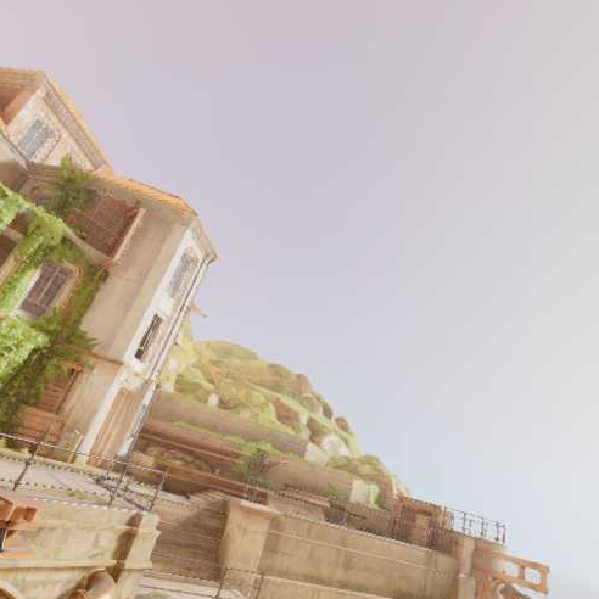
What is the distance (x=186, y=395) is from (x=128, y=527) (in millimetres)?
18533

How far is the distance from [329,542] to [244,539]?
3.84m

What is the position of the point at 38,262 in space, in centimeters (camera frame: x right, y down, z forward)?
(-1110, -143, 1781)

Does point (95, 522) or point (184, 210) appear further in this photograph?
point (184, 210)

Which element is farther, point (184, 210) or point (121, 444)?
point (184, 210)

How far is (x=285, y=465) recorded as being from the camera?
21902 millimetres

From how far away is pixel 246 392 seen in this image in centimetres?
3248

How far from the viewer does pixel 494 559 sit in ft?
57.3

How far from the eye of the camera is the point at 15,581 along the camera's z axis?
22.9 ft

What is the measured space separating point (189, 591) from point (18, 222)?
51.8 feet

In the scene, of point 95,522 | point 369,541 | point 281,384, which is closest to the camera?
point 95,522

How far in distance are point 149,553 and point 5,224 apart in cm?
1435

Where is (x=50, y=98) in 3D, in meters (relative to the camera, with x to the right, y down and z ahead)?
(-12.95, -10.36, 22.65)

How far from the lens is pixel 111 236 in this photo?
20.3m

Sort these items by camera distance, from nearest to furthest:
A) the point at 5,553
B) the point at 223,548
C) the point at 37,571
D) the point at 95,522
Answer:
1. the point at 5,553
2. the point at 37,571
3. the point at 95,522
4. the point at 223,548

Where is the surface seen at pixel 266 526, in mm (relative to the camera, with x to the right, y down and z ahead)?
(-1145, 7992, 13020)

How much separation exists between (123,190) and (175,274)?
4796mm

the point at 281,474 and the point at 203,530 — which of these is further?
the point at 281,474

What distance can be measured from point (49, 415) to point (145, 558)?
1006cm

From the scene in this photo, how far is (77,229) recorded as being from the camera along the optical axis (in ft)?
62.7

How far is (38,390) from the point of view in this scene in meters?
16.9

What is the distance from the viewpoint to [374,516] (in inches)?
759

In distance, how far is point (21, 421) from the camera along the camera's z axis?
16179 millimetres
